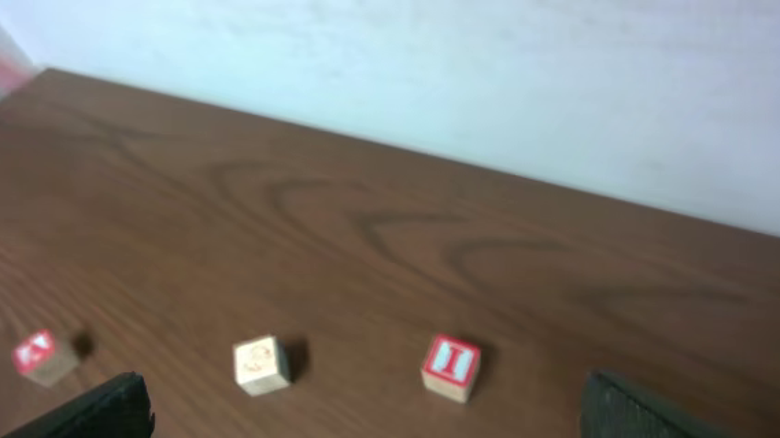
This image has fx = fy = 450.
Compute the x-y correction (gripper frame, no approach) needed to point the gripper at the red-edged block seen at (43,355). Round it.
0.26 metres left / 0.16 metres down
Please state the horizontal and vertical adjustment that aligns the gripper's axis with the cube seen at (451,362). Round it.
0.06 metres right / 0.12 metres down
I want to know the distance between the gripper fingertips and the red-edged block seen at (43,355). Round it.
approx. 0.37 metres
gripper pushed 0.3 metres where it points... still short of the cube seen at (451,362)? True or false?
false
